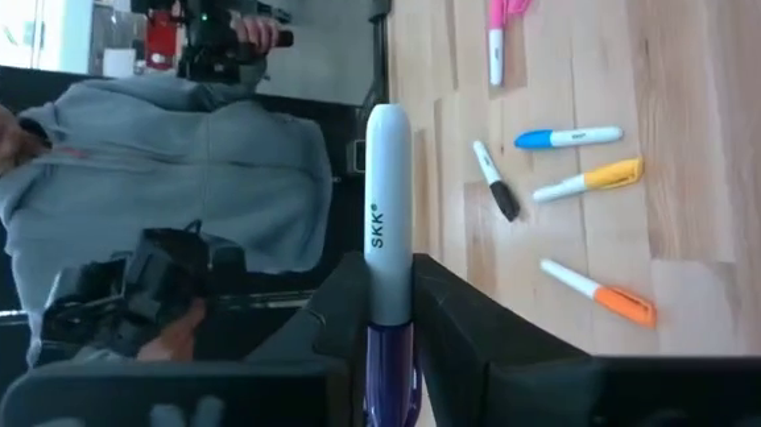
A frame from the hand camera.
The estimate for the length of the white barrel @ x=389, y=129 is 49 millimeters.
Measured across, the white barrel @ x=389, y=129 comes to 10 millimeters.
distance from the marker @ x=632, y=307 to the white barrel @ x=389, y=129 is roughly 264 millimeters
